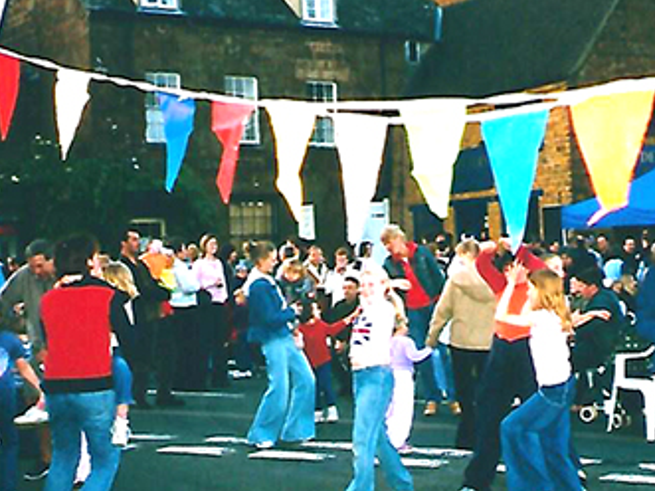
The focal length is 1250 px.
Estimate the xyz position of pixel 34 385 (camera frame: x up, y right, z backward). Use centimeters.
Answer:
(-94, -197, -847)

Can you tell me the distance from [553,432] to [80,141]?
25.3 m

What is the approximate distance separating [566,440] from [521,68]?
25.5 meters

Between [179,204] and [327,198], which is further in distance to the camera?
[327,198]

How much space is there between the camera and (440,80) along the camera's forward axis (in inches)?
1400

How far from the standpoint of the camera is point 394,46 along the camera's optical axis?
3635 centimetres

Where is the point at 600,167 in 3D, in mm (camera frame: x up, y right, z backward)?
(448, 1566, -7094)

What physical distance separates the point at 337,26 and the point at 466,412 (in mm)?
25821

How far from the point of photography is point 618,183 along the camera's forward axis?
7023mm

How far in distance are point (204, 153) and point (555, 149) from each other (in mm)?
9238

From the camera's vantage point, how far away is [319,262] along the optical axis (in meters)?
18.9

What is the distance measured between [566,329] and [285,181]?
2.28 m

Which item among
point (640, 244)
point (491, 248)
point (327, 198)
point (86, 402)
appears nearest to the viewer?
point (86, 402)

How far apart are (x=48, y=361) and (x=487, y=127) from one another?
2907mm

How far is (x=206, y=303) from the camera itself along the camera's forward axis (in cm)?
1597

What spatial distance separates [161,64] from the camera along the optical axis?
107ft

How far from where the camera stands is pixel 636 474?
9.28 meters

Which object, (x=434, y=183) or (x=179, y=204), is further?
(x=179, y=204)

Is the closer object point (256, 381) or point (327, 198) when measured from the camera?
point (256, 381)

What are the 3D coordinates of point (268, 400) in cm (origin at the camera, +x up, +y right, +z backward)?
(-141, -54, -1139)

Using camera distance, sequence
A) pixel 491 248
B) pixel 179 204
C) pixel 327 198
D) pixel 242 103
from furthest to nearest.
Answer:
pixel 327 198, pixel 179 204, pixel 491 248, pixel 242 103

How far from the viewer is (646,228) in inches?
1138

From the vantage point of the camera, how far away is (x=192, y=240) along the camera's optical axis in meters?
29.9
